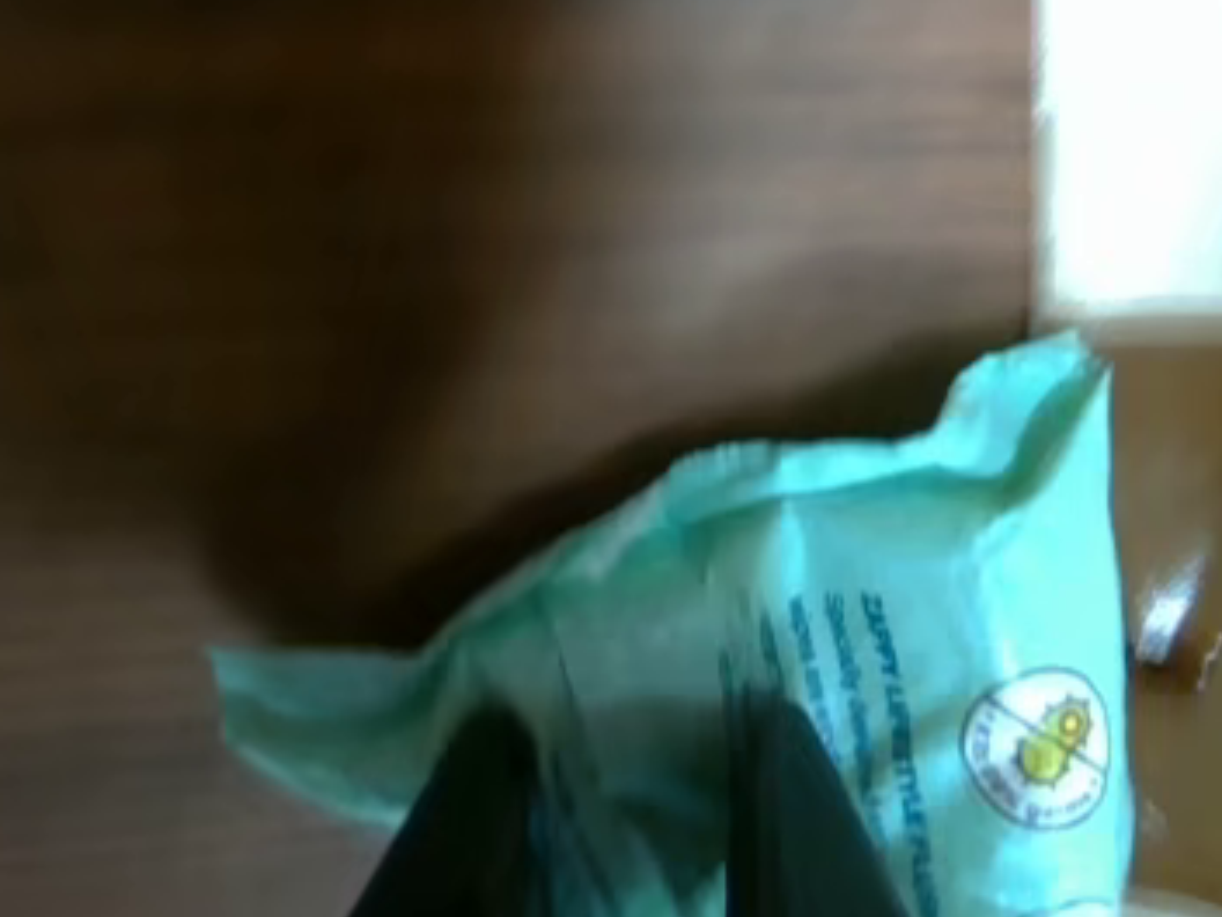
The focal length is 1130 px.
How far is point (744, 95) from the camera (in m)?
0.09
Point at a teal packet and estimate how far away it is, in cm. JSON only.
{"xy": [873, 578], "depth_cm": 9.3}
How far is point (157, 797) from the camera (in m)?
0.11
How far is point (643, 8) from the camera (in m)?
0.09
